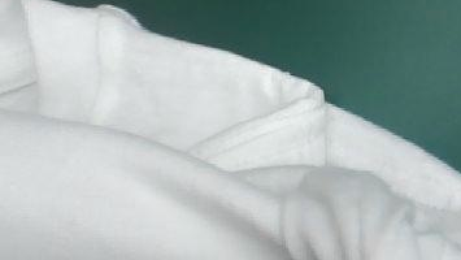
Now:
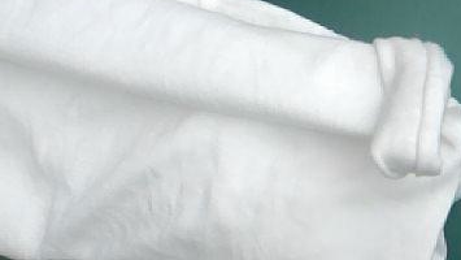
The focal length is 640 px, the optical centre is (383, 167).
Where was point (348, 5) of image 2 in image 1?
[312, 35]
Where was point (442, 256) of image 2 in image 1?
out of view
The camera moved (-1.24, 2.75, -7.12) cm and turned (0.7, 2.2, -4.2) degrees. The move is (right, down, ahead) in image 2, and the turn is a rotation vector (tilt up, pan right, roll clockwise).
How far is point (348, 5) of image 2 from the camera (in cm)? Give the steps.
In image 1: (312, 35)
Lens distortion: small
Corrected for the turn = (312, 35) rotated by (-0.7, -2.2, 4.2) degrees = (297, 37)
Shift in x = 297 − 348 = -51 px
Pixels from centre = 297 − 383 = -86 px
Depth = (focal length × move right − pixels from centre × move ahead) / shift = (640 × (-1.24) − (-86) × (-7.12)) / (-51) = (-793.6 − 612.32) / (-51) = -1405.92 / (-51) = 27.6 cm
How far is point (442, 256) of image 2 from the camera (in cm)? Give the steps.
In image 1: out of view, so can't triangulate
Estimated depth ≈ 25.6 cm
